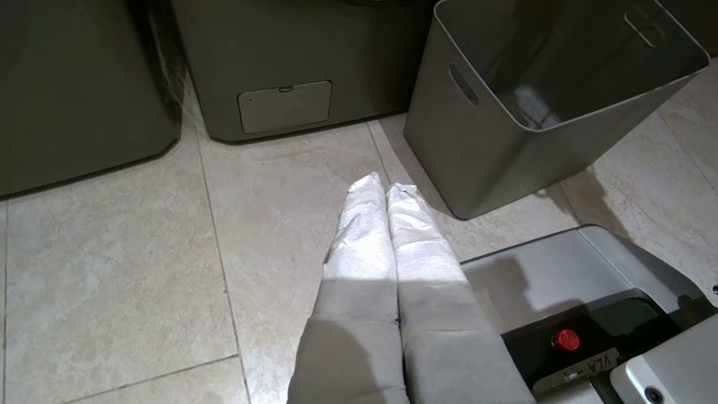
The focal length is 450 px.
How far off is the surface at (560,132) from whoever took this picture? In inches, please. Approximately 26 inches.
Check: the surface at (683,266) nearer than 20 inches to camera? Nope.
Need to know how much deeper the surface at (283,72) is than the surface at (176,14). In inches, please. Approximately 5 inches.
The basket near (474,148) is how far from the camera? In inches, please. Approximately 28 inches.
Could you check if the surface at (155,185) is closer to the camera than 55 inches? Yep.
How much extra depth does the surface at (288,138) have over the surface at (132,235)? In inches, please. Approximately 5 inches.
Could you tell me how far apart the surface at (176,14) and the basket near (474,148) really are? In inches, please. Approximately 18 inches.
